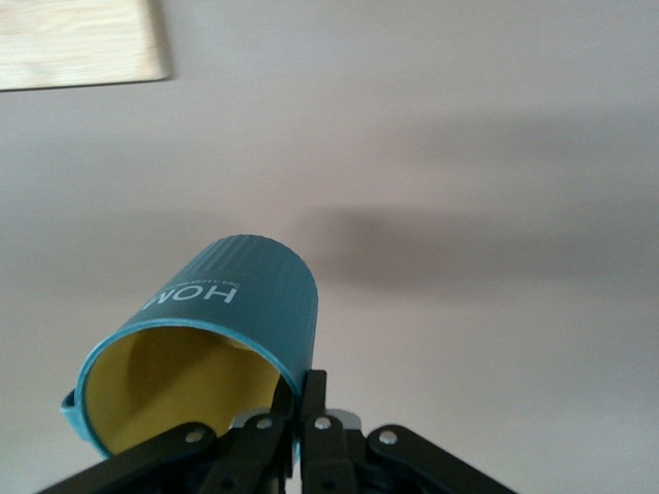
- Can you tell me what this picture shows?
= A black robotic gripper is at the rim of a tilted blue mug with a yellow inside, above a plain pale surface with a piece of light wood in the corner.
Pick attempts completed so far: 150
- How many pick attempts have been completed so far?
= 150 pick attempts have been completed so far.
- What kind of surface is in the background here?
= It is a plain, smooth, pale grey surface with some soft shadows on it.
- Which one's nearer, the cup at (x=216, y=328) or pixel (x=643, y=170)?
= cup at (x=216, y=328)
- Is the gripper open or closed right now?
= The gripper looks closed, with its fingers together at the mug's rim.
